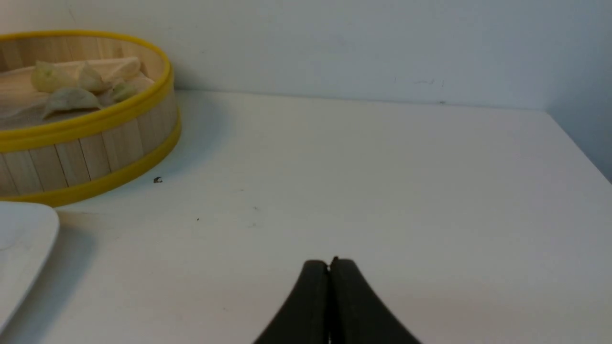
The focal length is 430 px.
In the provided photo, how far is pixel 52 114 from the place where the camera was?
0.436m

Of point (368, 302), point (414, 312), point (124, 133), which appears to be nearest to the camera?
point (368, 302)

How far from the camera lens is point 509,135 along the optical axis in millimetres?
489

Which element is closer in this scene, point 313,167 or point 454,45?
point 313,167

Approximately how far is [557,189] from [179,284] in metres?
0.339

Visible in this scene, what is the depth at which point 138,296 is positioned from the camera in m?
0.289

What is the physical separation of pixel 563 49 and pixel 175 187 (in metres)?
0.446

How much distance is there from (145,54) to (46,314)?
0.325m

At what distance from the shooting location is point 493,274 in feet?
1.024

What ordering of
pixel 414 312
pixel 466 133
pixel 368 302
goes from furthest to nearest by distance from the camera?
1. pixel 466 133
2. pixel 414 312
3. pixel 368 302

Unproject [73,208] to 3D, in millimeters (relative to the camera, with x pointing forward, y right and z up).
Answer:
(367, -204, -24)

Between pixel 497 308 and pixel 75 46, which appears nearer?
pixel 497 308

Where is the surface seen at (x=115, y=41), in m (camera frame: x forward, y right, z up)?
(0.520, -0.237, 0.165)

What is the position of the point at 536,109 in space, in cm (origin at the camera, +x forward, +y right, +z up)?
(53.9, 27.3, 8.7)

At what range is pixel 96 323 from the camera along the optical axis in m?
0.270

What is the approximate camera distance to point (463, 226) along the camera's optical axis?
356 millimetres

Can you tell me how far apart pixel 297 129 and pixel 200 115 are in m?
0.121

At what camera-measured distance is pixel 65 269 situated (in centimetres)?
30.8

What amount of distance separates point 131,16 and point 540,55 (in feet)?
1.578

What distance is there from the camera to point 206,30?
52.3cm

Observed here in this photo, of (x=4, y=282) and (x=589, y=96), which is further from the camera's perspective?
(x=589, y=96)

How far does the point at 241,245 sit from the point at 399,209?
0.138 m

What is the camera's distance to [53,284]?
0.296 m
